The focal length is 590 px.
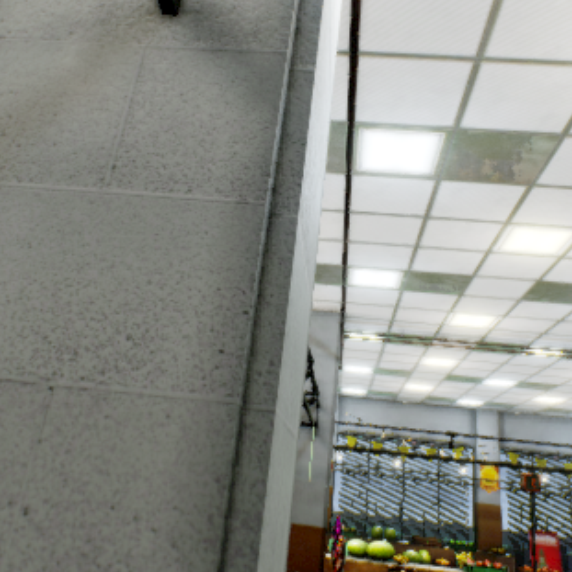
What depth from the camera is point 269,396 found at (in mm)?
909

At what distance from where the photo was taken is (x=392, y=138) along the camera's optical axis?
5129mm

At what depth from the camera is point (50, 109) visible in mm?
1048

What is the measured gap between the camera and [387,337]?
39.2ft

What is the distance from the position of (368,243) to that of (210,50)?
652 cm

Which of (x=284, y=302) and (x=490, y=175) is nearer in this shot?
(x=284, y=302)

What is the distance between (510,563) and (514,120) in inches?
632

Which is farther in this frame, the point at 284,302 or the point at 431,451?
the point at 431,451

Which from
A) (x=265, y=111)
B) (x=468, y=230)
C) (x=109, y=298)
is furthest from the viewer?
(x=468, y=230)

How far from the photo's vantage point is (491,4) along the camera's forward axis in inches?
139

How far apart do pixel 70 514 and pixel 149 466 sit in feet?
0.38

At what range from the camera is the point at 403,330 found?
37.0 ft

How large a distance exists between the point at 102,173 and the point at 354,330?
10.9m

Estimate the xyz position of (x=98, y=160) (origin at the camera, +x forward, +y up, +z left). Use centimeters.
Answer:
(101, 22, 32)

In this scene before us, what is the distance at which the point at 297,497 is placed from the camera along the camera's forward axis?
9736 mm

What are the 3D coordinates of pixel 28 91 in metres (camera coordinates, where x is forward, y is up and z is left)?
(1.06, 0.36, 0.47)

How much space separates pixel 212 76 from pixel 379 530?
1858cm

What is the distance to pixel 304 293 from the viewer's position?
4.17 feet

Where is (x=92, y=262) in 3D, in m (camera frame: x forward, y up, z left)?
(0.95, 0.04, 0.31)

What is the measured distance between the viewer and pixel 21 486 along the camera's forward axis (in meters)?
0.85

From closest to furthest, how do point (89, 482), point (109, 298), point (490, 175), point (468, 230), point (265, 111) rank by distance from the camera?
point (89, 482) → point (109, 298) → point (265, 111) → point (490, 175) → point (468, 230)

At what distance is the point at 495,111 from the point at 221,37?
4061 millimetres

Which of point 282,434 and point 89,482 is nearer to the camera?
point 89,482
